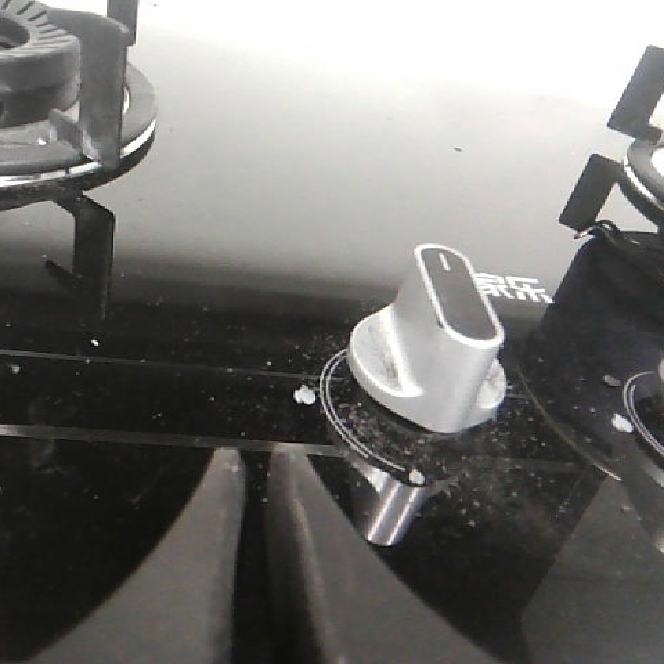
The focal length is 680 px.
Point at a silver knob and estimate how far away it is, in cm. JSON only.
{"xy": [423, 353], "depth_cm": 17.0}
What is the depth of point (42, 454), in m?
0.159
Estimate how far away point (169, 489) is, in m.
0.157
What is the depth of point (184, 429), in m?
0.172
